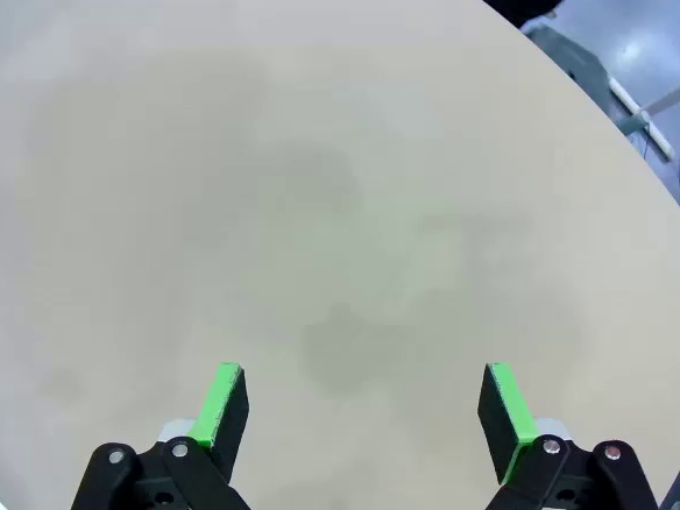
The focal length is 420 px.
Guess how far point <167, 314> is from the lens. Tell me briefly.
I'd say 25.2 cm.

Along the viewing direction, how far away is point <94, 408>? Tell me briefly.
Looks like 23.6 cm.

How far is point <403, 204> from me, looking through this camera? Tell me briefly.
I'd estimate 28.4 cm.

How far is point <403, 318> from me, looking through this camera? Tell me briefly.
About 27.3 cm from the camera.

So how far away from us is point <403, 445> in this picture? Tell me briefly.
I'd estimate 26.2 cm.

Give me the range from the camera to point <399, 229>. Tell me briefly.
About 28.1 cm from the camera.

